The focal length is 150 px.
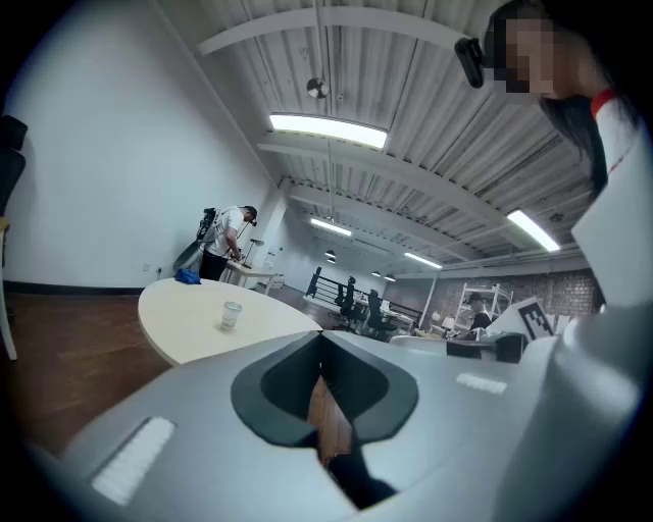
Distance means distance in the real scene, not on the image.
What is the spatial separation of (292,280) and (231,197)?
11.049 ft

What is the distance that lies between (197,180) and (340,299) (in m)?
3.835

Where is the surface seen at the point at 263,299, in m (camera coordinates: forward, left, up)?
(1.075, 0.433, -0.300)

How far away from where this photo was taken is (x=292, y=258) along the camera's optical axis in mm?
4864

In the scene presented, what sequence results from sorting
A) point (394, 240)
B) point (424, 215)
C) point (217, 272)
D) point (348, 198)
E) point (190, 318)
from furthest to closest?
point (394, 240), point (348, 198), point (424, 215), point (217, 272), point (190, 318)

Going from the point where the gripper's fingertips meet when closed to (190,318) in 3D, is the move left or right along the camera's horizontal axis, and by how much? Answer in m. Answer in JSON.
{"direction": "left", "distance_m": 0.489}

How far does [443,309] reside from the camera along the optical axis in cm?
347.4

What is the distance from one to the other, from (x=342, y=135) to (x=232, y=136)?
158.0cm

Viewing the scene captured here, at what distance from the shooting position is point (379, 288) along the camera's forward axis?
14.950ft

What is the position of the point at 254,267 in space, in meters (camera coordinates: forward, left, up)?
(2.401, 1.113, -0.145)

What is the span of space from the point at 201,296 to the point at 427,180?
2473 millimetres

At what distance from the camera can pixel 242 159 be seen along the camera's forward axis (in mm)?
1953

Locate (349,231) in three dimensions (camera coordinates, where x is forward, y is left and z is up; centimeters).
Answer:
(380.6, -68.6, 68.3)

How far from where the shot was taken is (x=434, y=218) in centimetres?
257.7

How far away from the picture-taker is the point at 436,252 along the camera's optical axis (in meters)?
3.655

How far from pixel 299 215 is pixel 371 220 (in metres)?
2.433

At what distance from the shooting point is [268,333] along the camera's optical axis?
62.1 centimetres

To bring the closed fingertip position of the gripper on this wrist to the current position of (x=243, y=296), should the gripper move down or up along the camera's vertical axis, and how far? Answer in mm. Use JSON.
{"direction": "down", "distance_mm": 197}

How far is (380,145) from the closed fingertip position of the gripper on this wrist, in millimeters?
1494

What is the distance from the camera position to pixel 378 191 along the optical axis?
8.510 feet

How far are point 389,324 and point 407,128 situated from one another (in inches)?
125.41

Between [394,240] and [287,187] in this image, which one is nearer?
[287,187]

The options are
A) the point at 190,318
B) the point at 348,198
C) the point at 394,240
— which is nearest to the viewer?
the point at 190,318

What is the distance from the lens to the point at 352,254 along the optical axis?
4.793 m

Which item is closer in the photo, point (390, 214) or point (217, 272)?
point (217, 272)

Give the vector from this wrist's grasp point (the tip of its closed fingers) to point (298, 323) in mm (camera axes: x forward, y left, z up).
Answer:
(762, 151, -336)

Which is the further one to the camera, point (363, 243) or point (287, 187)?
point (363, 243)
